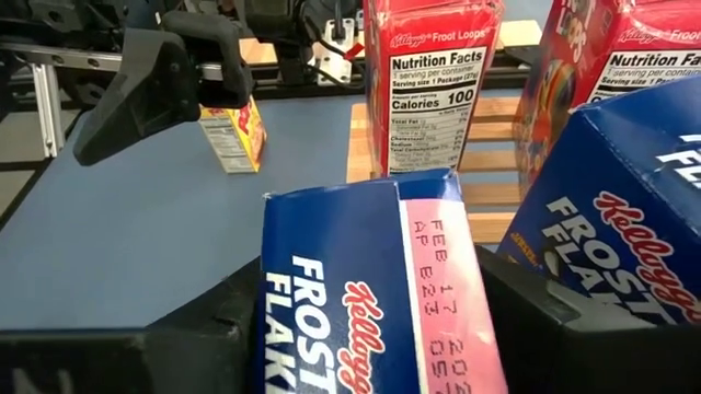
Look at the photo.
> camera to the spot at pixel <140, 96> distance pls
7.4 inches
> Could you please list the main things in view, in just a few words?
Cereal boxes, black gripper parts, wooden slats, a blue-grey surface
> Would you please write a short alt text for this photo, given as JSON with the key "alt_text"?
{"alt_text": "A close view from a gripper of a small cereal box, with more cereal boxes and robotic equipment around a table."}
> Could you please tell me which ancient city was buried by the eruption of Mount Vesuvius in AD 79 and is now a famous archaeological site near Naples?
The city was Pompeii.
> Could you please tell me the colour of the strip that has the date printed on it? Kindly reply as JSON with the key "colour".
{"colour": "pink"}
